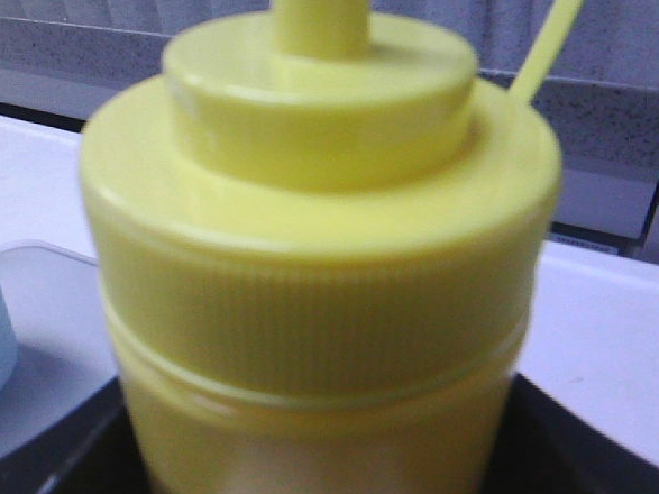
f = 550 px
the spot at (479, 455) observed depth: 8.1 centimeters
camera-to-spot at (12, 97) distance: 51.6 centimeters
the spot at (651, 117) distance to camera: 26.2 centimeters
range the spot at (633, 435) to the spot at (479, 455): 17.7 centimeters
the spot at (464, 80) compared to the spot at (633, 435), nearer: the spot at (464, 80)
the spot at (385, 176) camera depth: 6.1 centimeters
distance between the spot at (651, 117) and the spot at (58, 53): 41.7 centimeters
